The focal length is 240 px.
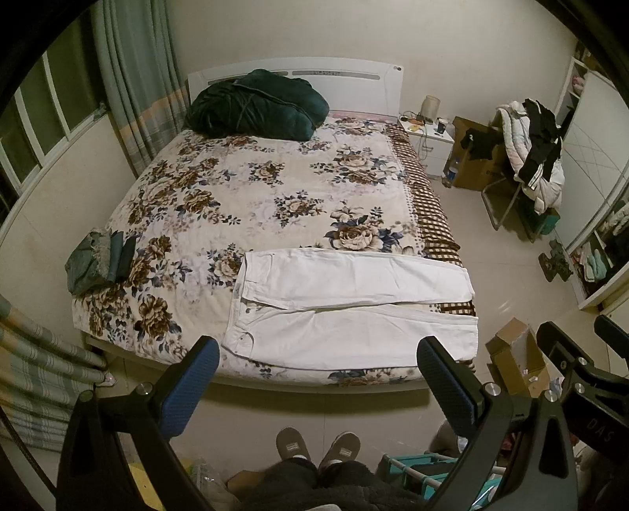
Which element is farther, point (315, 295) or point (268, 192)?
point (268, 192)

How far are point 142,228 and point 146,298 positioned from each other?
0.383 m

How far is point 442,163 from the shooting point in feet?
5.716

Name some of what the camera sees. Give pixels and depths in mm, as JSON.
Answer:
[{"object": "bed", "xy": [275, 189], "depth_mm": 1032}]

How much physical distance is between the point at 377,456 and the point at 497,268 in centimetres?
151.3

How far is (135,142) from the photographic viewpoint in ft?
3.741

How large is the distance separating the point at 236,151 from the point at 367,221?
0.866 metres

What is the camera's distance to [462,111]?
1552mm

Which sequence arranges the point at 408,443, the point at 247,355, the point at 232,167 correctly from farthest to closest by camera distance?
the point at 232,167 → the point at 408,443 → the point at 247,355

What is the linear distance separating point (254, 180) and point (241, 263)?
0.471 metres

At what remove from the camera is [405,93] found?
1525 mm

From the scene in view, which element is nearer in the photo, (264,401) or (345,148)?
(264,401)

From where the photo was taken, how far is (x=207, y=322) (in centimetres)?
71.0

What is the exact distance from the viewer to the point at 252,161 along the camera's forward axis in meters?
1.155

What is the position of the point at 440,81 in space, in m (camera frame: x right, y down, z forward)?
(1.058, -1.579, 1.360)

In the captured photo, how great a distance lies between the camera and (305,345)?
2.258ft

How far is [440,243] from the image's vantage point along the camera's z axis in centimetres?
86.6

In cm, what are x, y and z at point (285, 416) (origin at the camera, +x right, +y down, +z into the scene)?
(-13.6, 66.9, 93.4)
